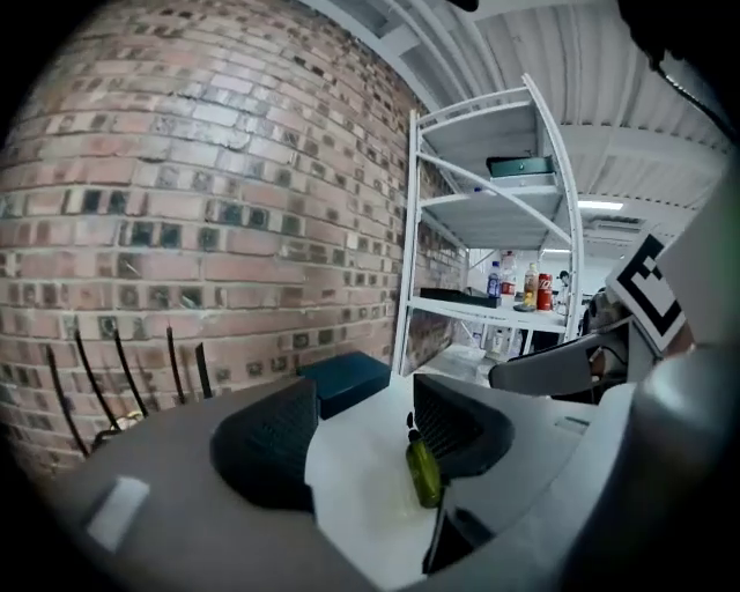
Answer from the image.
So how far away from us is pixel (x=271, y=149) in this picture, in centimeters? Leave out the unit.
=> 32.4
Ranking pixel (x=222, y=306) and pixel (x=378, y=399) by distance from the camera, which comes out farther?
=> pixel (x=378, y=399)
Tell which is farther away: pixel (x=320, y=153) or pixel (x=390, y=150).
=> pixel (x=390, y=150)
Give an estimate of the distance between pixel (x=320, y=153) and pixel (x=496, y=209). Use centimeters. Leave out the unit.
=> 69.1
